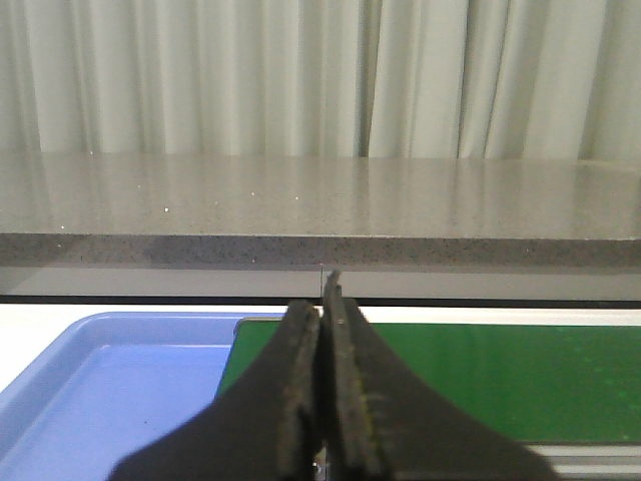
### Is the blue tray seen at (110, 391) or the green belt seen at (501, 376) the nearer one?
green belt

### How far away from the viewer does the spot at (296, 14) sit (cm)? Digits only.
99.7

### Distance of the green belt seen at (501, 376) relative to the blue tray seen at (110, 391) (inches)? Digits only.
13.0

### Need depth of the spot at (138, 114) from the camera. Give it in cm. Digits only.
106.3

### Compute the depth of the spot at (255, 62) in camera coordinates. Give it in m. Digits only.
1.018

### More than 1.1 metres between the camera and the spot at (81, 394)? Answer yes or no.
no

